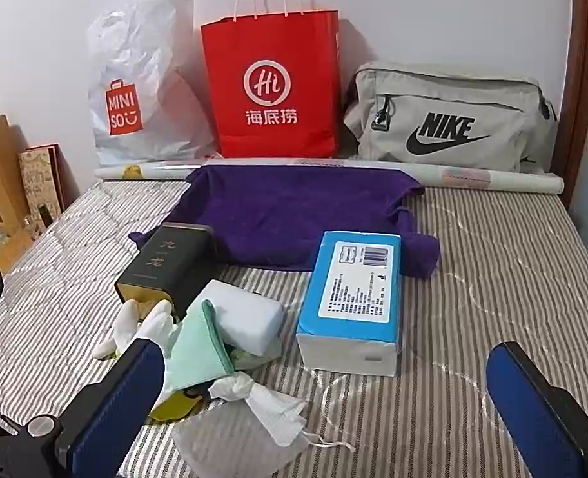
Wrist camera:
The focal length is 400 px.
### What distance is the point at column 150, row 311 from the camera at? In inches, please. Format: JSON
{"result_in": 15.2}

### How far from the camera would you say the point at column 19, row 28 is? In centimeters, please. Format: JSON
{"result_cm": 76.6}

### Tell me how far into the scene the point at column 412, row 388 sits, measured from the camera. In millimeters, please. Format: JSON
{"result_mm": 346}

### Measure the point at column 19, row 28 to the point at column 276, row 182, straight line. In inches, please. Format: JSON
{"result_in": 34.1}

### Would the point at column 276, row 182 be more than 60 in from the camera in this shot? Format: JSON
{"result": false}

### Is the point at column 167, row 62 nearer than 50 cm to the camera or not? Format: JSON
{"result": false}

